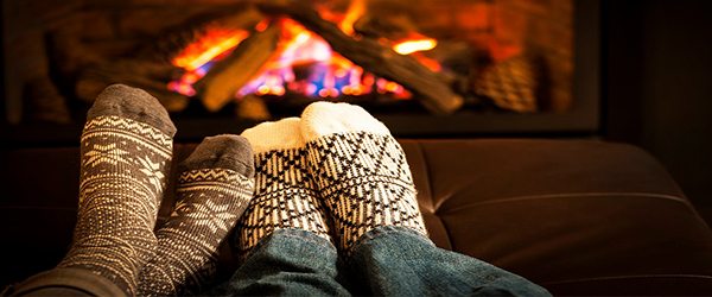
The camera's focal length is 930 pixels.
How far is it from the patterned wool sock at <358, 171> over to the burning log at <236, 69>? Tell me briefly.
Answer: Best guess: 0.61 meters.
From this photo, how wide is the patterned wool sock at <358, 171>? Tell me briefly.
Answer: Looks like 0.11 meters.
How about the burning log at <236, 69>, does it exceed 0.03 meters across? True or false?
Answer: true
